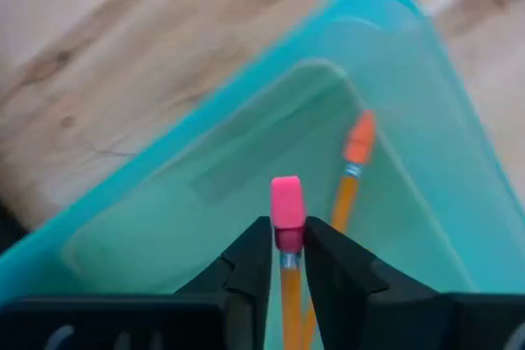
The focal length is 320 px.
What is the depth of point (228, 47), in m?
0.15
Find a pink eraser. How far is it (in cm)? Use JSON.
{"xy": [288, 213], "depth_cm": 10.1}
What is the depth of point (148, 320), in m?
0.03
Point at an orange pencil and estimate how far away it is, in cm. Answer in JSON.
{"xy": [360, 145], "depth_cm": 15.5}
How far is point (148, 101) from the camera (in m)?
0.15
